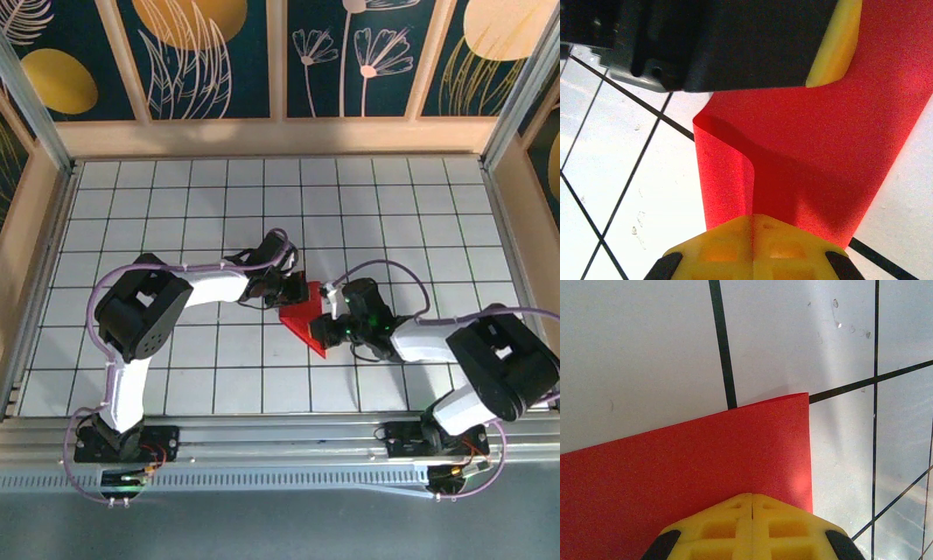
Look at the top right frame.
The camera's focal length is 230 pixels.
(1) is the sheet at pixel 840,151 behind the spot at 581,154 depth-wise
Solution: no
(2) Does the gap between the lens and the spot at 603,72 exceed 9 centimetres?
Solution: yes
